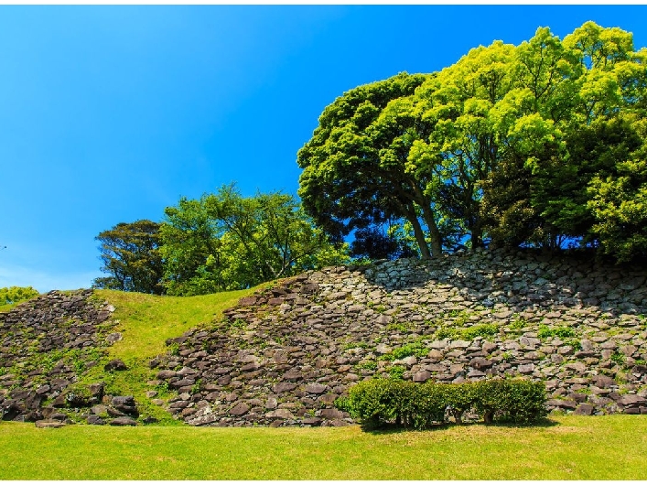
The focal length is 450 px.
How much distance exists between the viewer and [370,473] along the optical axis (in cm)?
804

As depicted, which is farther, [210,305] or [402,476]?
[210,305]

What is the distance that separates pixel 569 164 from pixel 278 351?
15069 mm

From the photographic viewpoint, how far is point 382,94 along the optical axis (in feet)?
85.6

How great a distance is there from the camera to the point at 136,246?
153ft

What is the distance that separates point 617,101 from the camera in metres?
20.5

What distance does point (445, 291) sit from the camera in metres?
20.5

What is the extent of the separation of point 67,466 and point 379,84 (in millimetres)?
23683

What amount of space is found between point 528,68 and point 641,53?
578 centimetres

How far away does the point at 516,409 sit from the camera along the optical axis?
1088 cm

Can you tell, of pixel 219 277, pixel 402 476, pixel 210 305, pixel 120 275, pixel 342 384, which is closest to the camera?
pixel 402 476

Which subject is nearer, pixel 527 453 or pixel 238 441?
pixel 527 453

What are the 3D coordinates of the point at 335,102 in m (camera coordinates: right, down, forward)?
(0.68, -8.12, 26.15)

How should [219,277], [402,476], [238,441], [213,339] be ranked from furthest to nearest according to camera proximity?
1. [219,277]
2. [213,339]
3. [238,441]
4. [402,476]

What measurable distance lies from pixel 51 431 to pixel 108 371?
237 inches

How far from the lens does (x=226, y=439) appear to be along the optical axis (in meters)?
11.0

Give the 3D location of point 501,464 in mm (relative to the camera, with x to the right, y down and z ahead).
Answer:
(3219, 4009, 8182)

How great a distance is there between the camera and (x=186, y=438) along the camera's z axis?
11.0m

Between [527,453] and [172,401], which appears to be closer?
[527,453]

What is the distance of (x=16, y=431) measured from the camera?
38.5 ft

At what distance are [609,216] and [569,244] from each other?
11.6 feet

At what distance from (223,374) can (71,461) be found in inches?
308

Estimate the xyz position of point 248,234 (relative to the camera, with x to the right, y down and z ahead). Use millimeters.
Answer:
(-6106, -633, 36313)
